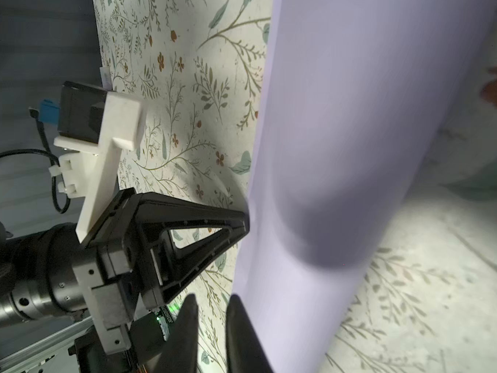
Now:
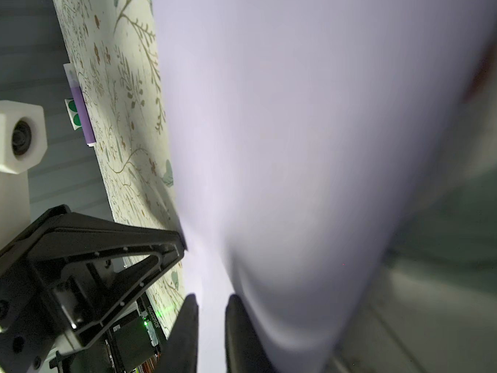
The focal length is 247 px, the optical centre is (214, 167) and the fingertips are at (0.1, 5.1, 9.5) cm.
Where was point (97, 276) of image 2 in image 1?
[172, 248]
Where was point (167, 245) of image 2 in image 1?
[237, 221]
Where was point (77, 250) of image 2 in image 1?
[171, 218]
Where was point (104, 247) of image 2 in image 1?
[190, 218]
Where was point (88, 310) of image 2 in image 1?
[170, 272]
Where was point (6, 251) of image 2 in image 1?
[109, 216]
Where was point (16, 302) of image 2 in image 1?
[133, 252]
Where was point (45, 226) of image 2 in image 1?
[133, 200]
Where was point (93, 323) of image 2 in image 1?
[174, 283]
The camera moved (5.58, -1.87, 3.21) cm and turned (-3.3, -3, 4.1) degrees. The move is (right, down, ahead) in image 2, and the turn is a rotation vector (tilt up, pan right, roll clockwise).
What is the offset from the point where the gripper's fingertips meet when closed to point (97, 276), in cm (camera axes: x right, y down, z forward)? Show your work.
Match in image 1: (172, 248)
Lens distortion: small
With the camera's turn undone = (172, 248) rotated by (3.3, 3, -4.1) degrees = (191, 234)
Shift in x = 191 - 97 = 94 px
Pixels from centre = 191 - 214 = -23 px
Depth = (focal length × move right - pixels from centre × move ahead) / shift = (247 × 5.58 - (-23) × 3.21) / 94 = (1378.26 - (-73.83)) / 94 = 1452.09 / 94 = 15.4 cm
Right of the camera ≈ -7.3 cm
Down from the camera ≈ 6.4 cm
Offset = (right, down, depth) - fingertips = (-7.3, 6.4, 15.4) - (0.1, 5.1, 9.5) = (-7.4, 1.3, 5.9) cm
Between the fingers? no
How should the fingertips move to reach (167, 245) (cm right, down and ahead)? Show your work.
Match in image 1: (237, 221)
Lens distortion: small
With the camera's turn undone = (237, 221) rotated by (3.3, 3, -4.1) degrees = (253, 204)
Shift in x = 253 - 167 = 86 px
Pixels from centre = 253 - 214 = 39 px
Depth = (focal length × move right - pixels from centre × move ahead) / shift = (247 × 5.58 - 39 × 3.21) / 86 = (1378.26 - 125.19) / 86 = 1253.07 / 86 = 14.6 cm
Right of the camera ≈ -2.8 cm
Down from the camera ≈ 4.3 cm
Offset = (right, down, depth) - fingertips = (-2.8, 4.3, 14.6) - (0.1, 5.1, 9.5) = (-2.9, -0.8, 5.1) cm
Between the fingers? no
